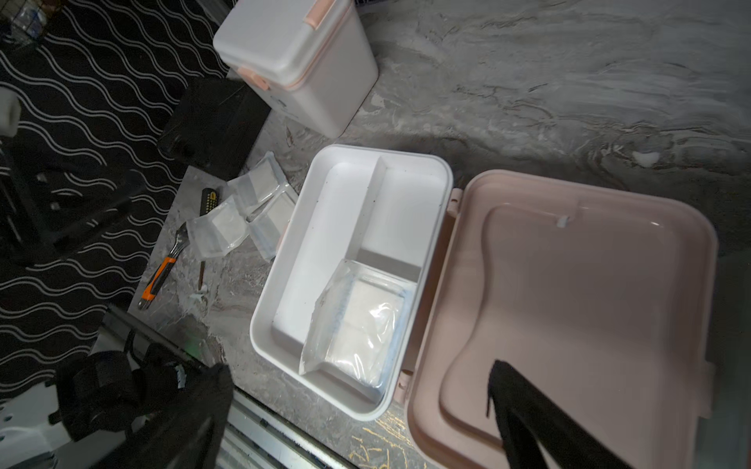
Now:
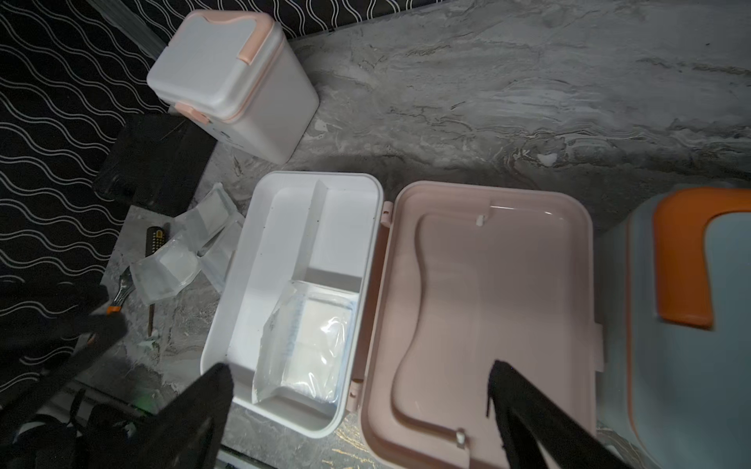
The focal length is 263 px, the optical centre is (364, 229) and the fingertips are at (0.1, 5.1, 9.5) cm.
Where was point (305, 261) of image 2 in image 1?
[359, 241]
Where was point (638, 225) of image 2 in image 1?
out of view
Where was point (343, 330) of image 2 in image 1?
[393, 318]
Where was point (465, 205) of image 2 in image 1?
[547, 203]
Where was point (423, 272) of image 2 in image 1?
[488, 273]
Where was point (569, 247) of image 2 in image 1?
[677, 268]
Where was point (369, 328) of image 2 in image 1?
[424, 321]
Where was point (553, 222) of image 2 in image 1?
[659, 235]
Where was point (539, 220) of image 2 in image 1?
[641, 230]
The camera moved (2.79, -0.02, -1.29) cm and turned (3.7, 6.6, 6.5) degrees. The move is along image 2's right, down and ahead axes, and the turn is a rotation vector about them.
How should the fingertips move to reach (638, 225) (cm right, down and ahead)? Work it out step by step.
Match in image 1: out of view, so can't triangulate
Depth by eye ≈ 17.1 cm
Right of the camera ≈ 18.0 cm
Down from the camera ≈ -0.2 cm
From the fingertips = (right, down, depth) - fingertips = (18.0, -0.2, 17.1) - (0.1, 5.1, 9.5) = (17.9, -5.3, 7.6) cm
Between the fingers? no
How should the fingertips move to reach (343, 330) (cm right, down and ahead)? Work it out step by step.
Match in image 1: (393, 318)
Lens distortion: small
Without the rotation = (393, 318) rotated by (-3.7, -6.6, -6.5) degrees = (374, 334)
Disparity in x = 374 - 343 = 31 px
Pixels from centre = 374 - 364 = 10 px
Depth = (focal length · move right - pixels from centre · move ahead) / disparity = (263 · 2.79 - 10 · (-1.29)) / 31 = (733.77 - (-12.9)) / 31 = 746.67 / 31 = 24.1 cm
Right of the camera ≈ -1.9 cm
Down from the camera ≈ 8.7 cm
From the fingertips = (right, down, depth) - fingertips = (-1.9, 8.7, 24.1) - (0.1, 5.1, 9.5) = (-2.0, 3.6, 14.6) cm
Between the fingers? no
